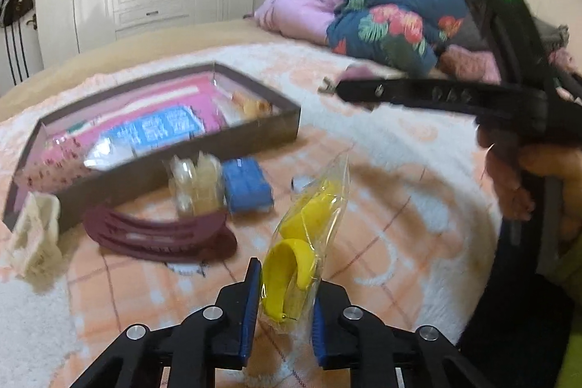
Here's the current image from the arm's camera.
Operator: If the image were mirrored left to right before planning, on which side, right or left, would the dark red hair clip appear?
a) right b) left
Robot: a
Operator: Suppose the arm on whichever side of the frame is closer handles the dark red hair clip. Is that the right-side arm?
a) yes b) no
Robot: b
